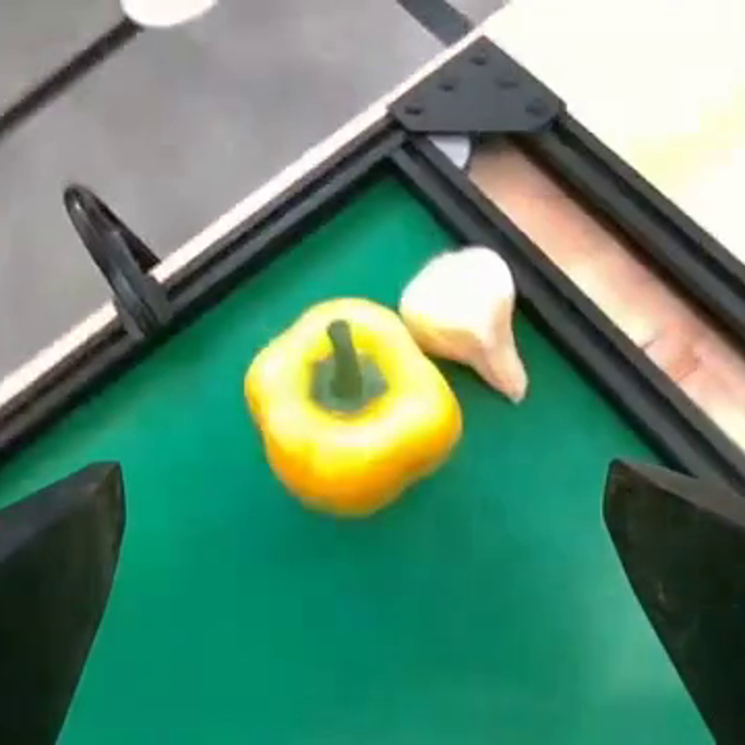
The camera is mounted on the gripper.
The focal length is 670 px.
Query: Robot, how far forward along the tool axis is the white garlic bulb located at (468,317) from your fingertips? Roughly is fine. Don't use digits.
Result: seventeen centimetres
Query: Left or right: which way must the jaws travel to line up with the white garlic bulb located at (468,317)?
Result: right
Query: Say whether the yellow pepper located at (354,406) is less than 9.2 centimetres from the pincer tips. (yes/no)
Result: no
